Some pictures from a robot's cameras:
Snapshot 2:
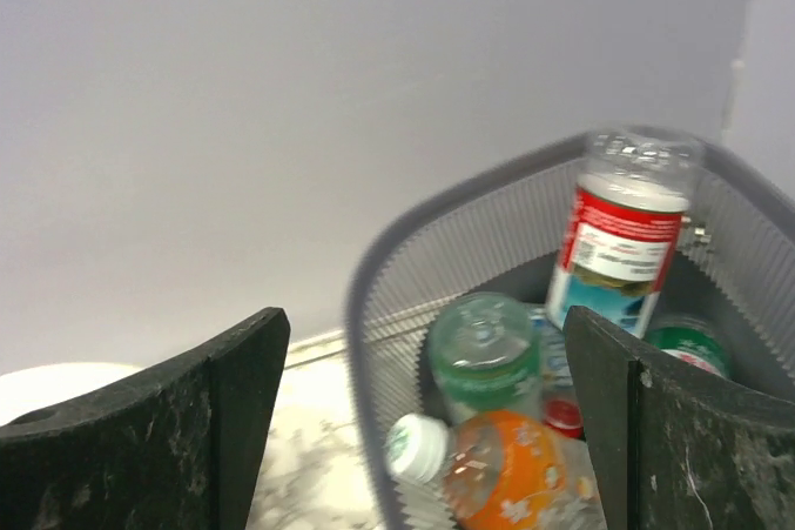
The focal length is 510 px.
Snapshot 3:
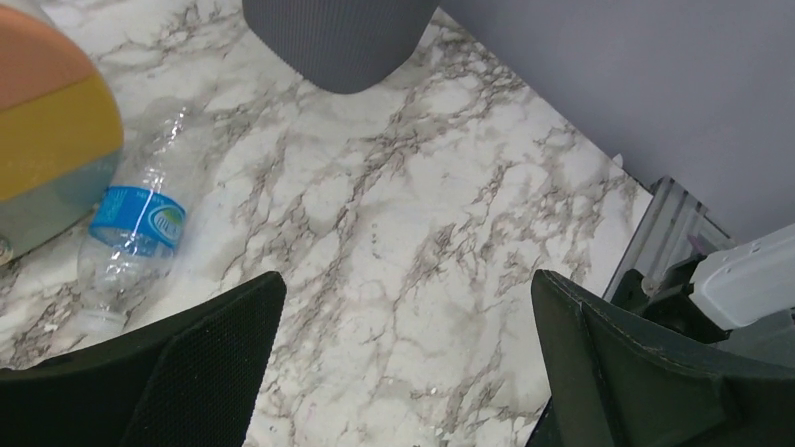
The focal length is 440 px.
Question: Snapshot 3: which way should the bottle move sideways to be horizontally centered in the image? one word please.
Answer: right

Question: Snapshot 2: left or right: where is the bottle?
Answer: right

